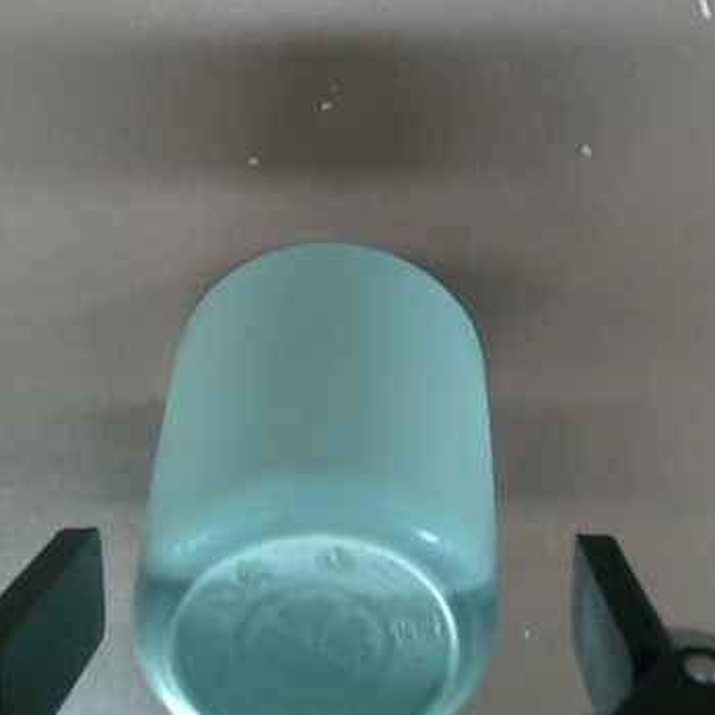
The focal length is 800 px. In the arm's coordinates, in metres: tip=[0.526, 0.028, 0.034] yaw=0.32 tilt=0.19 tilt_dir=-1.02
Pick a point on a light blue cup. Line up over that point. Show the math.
Light blue cup: pixel (318, 590)
Where the gripper would land: (346, 553)
Gap right in the picture ~ -0.004 m
Gap up in the picture ~ 0.028 m, ignoring height (the point only appears below the landing spot because of the viewpoint)
Picture right, in the arm's axes = (cos(yaw), sin(yaw)) = (cos(0.32), sin(0.32)) = (0.949, 0.315)
Picture up, in the arm's axes = (-sin(yaw), cos(yaw)) = (-0.315, 0.949)
Move = gap right * picture right + gap up * picture up = -0.004 * (0.949, 0.315) + 0.028 * (-0.315, 0.949) = (-0.013, 0.025) m
Target = tip + move = (0.526, 0.028) + (-0.013, 0.025) = (0.513, 0.053) m
Distance to move = sqrt((-0.013)**2 + 0.025**2) = 0.028 m
Lined up to begin with (within 0.02 m)? 0.028 >= 0.02, so no
